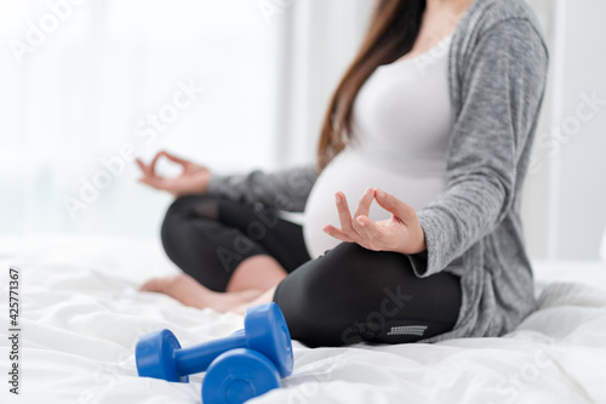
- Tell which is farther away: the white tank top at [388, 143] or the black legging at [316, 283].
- The white tank top is deeper.
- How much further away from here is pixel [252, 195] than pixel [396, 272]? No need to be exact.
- Close to 2 ft.
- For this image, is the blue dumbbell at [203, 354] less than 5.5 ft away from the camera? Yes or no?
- Yes.
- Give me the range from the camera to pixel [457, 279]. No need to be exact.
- It's 5 ft away.
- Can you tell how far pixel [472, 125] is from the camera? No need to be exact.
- Looks like 5 ft.
